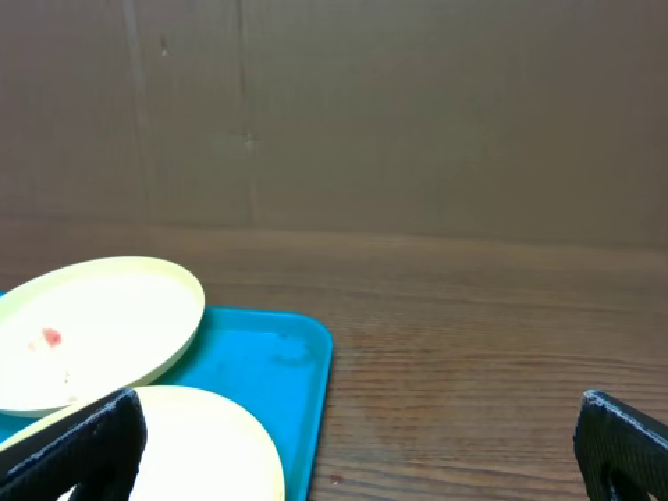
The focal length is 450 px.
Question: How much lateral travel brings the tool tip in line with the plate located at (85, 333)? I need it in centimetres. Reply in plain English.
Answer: Should be 24.0 cm to the left.

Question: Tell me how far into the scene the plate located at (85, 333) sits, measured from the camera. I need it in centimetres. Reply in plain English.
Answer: Depth: 39.3 cm.

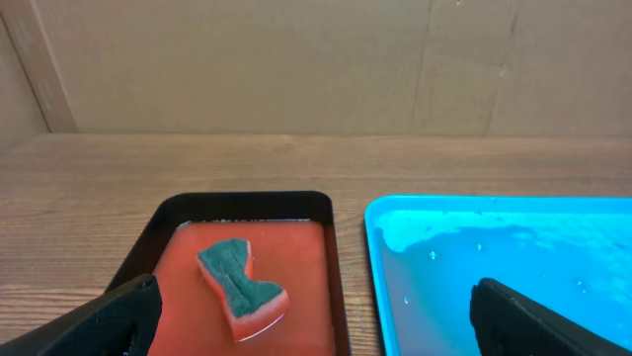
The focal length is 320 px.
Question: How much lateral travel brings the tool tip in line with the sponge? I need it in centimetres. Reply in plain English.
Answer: Should be 4.8 cm to the left.

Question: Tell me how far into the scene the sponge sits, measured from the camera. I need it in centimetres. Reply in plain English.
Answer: Depth: 25.1 cm.

